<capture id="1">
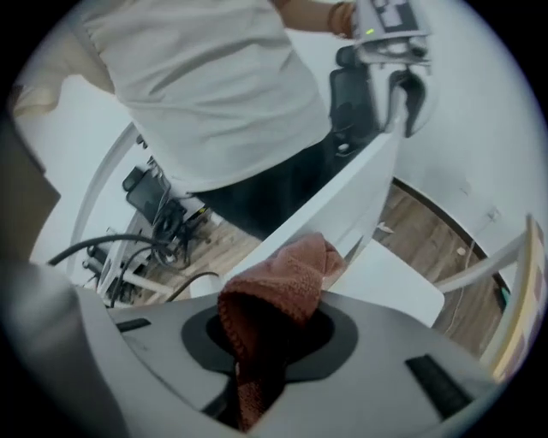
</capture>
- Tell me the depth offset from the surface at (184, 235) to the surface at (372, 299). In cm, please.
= -98.6
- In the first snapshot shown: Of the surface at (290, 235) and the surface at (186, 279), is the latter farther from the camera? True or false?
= true
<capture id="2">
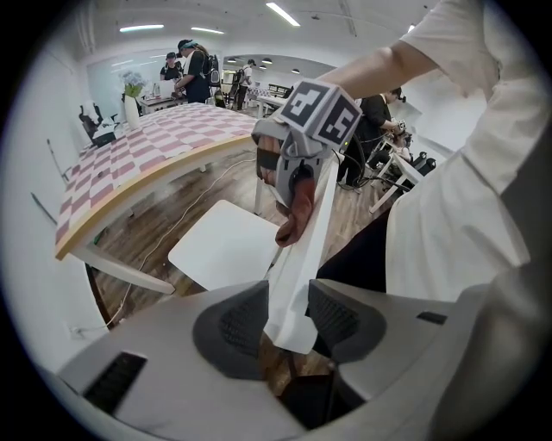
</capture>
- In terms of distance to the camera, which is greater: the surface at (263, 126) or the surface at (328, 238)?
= surface at (328, 238)
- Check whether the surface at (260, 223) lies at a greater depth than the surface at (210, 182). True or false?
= false
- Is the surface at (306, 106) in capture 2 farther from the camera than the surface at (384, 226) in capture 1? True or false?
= false
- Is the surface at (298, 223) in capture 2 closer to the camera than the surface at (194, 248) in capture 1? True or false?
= true
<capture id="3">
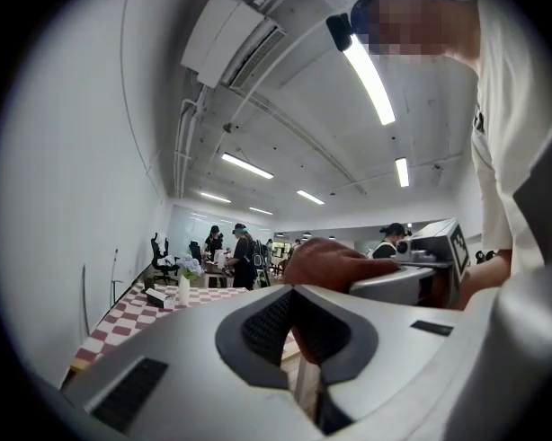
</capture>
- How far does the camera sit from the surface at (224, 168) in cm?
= 400.9
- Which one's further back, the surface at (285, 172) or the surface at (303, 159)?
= surface at (285, 172)
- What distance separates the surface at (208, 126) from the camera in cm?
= 252.3
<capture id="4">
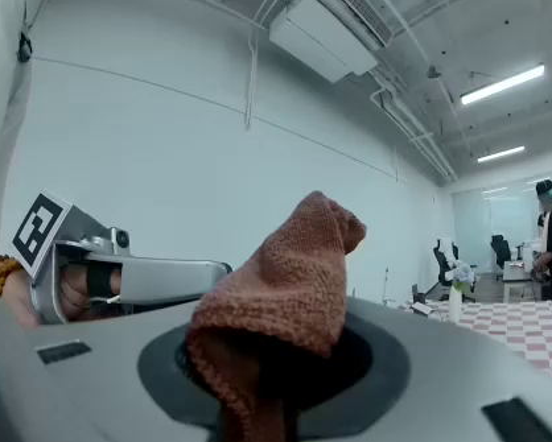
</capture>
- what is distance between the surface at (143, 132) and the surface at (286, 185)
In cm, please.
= 98.9
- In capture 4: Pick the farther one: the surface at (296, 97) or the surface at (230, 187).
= surface at (296, 97)
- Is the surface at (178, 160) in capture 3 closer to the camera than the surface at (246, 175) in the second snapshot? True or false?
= false
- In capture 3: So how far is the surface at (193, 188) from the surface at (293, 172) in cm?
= 372.9
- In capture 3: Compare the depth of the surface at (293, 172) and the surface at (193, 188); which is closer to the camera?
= surface at (293, 172)
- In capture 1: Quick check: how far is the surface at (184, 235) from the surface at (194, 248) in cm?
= 19.0
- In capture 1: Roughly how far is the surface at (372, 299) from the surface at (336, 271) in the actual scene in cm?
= 37.9
